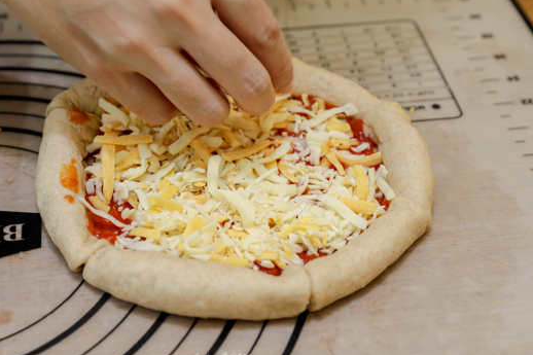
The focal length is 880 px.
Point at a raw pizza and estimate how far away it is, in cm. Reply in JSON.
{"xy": [234, 199], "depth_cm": 45.2}
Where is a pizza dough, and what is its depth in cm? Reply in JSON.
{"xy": [215, 276], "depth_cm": 42.3}
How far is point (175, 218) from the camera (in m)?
0.447
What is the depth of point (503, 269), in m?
0.460
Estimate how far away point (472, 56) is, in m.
0.594
